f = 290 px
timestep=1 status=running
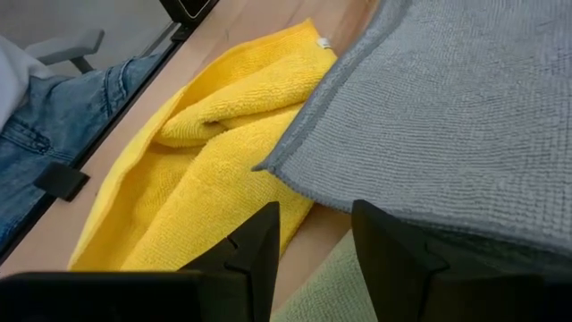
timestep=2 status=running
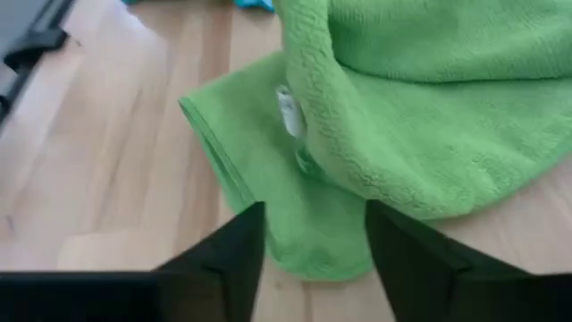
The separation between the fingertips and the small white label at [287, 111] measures 5 centimeters.
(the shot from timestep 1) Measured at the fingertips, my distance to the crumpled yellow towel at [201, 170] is 9 centimeters.
